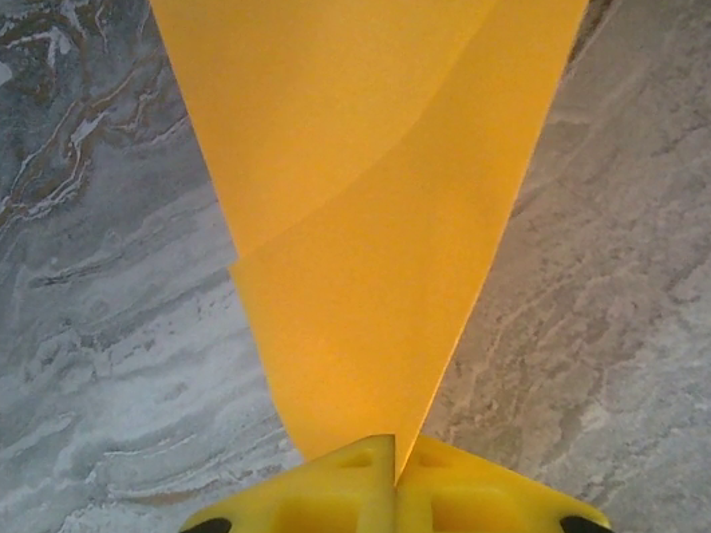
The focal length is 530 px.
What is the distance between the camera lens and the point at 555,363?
0.322 ft

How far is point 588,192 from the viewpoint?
0.319 ft

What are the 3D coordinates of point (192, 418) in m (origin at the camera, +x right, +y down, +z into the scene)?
(-0.036, 0.034, 0.118)

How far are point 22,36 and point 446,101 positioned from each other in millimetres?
108

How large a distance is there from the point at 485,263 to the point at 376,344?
0.088 feet

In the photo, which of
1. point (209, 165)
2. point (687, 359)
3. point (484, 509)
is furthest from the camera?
point (209, 165)

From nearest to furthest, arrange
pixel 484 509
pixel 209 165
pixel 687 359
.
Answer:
pixel 484 509, pixel 687 359, pixel 209 165

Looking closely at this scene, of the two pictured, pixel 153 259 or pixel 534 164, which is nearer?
pixel 534 164

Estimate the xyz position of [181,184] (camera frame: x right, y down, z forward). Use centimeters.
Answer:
(-3.9, -1.9, 12.1)

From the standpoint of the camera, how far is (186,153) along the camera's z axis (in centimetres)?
12.0

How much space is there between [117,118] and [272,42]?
0.043 meters

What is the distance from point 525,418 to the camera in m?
0.099

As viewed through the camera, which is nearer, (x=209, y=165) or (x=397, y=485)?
(x=397, y=485)

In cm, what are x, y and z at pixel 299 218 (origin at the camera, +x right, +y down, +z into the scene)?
(-1.2, -1.0, 11.0)

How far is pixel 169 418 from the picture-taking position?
12.0 centimetres

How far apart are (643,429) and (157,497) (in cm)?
10.4

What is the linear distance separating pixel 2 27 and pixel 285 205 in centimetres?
9.1

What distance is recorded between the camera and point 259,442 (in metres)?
0.114

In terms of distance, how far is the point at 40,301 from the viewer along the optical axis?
13.0 centimetres

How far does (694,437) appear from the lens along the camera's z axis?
9.1 centimetres

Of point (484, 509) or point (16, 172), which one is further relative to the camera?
point (16, 172)

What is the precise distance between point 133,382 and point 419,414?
6.6 cm

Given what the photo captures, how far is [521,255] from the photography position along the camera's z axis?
10.0 centimetres
